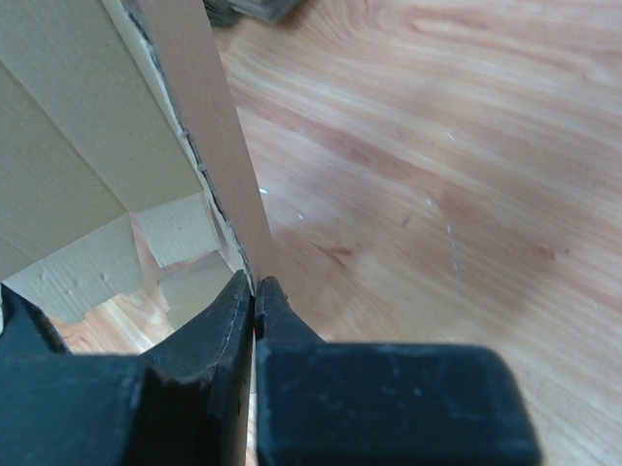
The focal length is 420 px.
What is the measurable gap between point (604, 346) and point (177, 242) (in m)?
0.23

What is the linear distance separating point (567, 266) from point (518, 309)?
30 millimetres

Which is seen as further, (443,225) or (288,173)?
(288,173)

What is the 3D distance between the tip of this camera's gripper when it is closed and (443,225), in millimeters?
134

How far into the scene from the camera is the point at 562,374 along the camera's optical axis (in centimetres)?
20.4

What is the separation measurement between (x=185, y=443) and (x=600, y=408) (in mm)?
208

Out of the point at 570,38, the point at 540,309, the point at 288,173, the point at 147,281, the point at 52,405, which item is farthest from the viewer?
the point at 147,281

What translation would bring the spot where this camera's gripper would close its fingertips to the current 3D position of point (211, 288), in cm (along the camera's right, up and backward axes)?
(-5.3, -2.4, -15.2)

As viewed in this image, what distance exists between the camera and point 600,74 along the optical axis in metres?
0.23

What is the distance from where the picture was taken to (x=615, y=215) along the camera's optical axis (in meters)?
0.21

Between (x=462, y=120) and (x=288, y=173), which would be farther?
(x=288, y=173)

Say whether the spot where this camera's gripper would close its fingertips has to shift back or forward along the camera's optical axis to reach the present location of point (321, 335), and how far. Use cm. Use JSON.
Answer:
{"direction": "forward", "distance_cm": 10.9}

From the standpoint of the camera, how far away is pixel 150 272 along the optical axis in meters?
0.33

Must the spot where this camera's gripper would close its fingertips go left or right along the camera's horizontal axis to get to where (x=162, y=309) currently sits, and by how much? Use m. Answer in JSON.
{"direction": "left", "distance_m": 0.096}

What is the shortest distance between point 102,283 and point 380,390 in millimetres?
269

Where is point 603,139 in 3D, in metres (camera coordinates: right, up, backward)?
(0.144, 0.046, -0.218)

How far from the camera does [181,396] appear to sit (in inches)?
1.77

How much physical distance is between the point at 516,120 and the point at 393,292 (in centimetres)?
11.6

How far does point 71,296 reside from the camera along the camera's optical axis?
259mm

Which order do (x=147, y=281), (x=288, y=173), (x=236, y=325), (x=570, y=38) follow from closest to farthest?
(x=236, y=325)
(x=570, y=38)
(x=288, y=173)
(x=147, y=281)

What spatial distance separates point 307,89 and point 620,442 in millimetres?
260

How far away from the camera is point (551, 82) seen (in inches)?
9.21

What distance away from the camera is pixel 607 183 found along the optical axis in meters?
0.21

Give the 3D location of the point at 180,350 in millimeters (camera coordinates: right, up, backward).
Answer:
(-25, -22, -77)

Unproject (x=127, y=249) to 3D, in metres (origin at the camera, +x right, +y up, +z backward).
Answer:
(-0.118, -0.011, -0.258)

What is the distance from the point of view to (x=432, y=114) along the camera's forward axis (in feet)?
0.84

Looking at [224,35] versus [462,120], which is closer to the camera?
[462,120]
